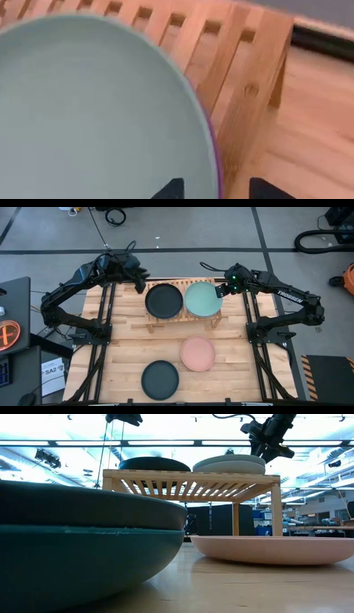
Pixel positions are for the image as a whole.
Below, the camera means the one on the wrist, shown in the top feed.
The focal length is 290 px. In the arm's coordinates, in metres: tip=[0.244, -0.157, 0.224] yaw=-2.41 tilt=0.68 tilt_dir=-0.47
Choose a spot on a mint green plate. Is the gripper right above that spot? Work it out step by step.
Mint green plate: at (59, 146)
Where the gripper would land: (228, 192)
Gap right in the image ~ -0.104 m
Gap up in the image ~ 0.032 m
Image right, in the arm's axes = (cos(yaw), sin(yaw)) = (cos(-2.41), sin(-2.41)) = (-0.744, -0.668)
Image up, in the arm's axes = (-sin(yaw), cos(yaw)) = (0.668, -0.744)
Move = gap right * image right + gap up * image up = -0.104 * (-0.744, -0.668) + 0.032 * (0.668, -0.744) = (0.099, 0.046) m
New position = tip + move = (0.244, -0.157) + (0.099, 0.046) = (0.343, -0.111) m
Length of the move = sqrt(0.099**2 + 0.046**2) = 0.109 m
Lined up (within 0.02 m)? 0.109 >= 0.02, so no
